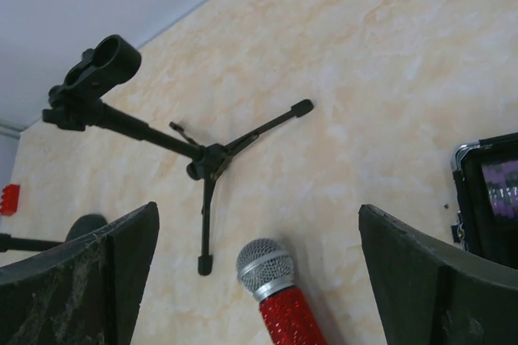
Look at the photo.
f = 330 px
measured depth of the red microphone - 0.276 m
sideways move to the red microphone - right 0.001 m
